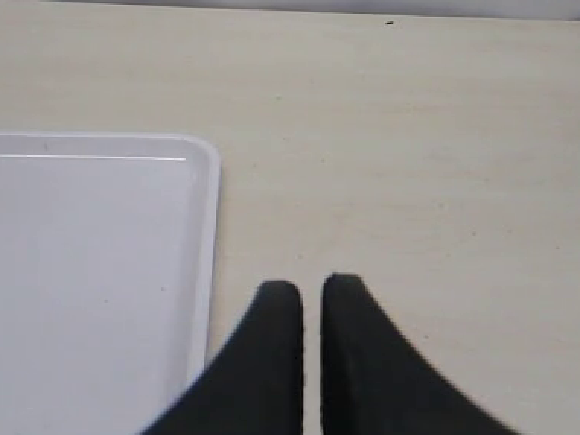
* **the spot at pixel [95, 381] range from camera (meters):** 0.319
* **Distance (the spot at pixel [410, 218], the spot at pixel [180, 362]) (meters):** 0.150
* **the spot at pixel [437, 140] vs the spot at pixel [367, 365] farther:** spot at pixel [437, 140]
* **camera-to-spot at pixel [399, 180] distance (meters):** 0.431
* **nearest to cam (the spot at pixel [180, 362]|the spot at pixel [410, 218]):** spot at pixel [180, 362]
